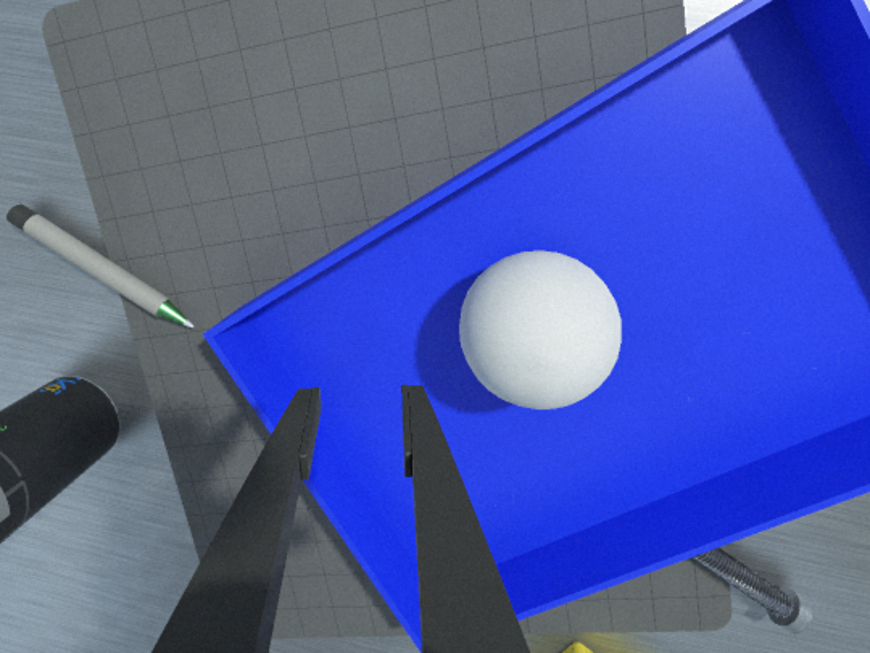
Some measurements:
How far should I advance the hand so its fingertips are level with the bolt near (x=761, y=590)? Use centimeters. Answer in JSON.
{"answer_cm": 5.6}
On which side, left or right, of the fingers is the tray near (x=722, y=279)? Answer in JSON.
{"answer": "right"}
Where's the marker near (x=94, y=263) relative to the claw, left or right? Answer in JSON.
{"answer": "left"}
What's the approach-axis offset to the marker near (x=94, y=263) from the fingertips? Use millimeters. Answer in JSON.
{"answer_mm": 141}
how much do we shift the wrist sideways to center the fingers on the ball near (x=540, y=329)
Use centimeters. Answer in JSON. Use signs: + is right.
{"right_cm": 6.4}
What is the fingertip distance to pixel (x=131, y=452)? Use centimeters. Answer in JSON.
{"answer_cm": 24.3}
